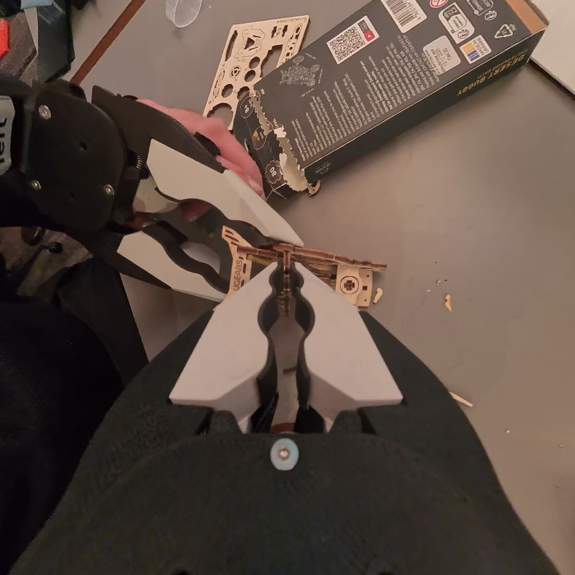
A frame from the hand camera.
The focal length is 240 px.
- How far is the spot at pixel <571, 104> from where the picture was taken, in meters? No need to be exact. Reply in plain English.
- The range from the camera to the spot at pixel <571, 104> is 0.15 meters.
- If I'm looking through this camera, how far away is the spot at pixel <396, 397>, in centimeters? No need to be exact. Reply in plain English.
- Along the camera's viewing axis, the spot at pixel <396, 397> is 6 centimeters out.
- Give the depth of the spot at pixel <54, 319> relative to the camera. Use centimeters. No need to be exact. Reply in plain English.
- The distance from the camera to the spot at pixel <54, 319> is 27 centimeters.
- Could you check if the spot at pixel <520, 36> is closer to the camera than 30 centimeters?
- Yes
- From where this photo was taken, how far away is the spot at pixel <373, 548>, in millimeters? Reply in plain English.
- The spot at pixel <373, 548> appears at a camera distance of 38 millimeters.
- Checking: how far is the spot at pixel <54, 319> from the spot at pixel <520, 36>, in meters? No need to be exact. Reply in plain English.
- The spot at pixel <54, 319> and the spot at pixel <520, 36> are 0.45 meters apart.
